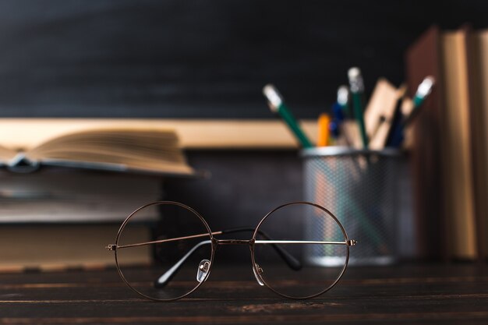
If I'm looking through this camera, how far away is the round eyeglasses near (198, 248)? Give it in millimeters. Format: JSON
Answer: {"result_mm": 511}
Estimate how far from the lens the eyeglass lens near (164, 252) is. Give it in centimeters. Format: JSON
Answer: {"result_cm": 53.1}
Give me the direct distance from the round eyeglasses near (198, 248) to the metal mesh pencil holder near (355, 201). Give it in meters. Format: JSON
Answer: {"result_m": 0.215}
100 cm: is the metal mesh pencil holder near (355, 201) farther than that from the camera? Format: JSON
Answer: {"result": false}
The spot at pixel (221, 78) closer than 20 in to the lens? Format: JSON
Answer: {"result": false}
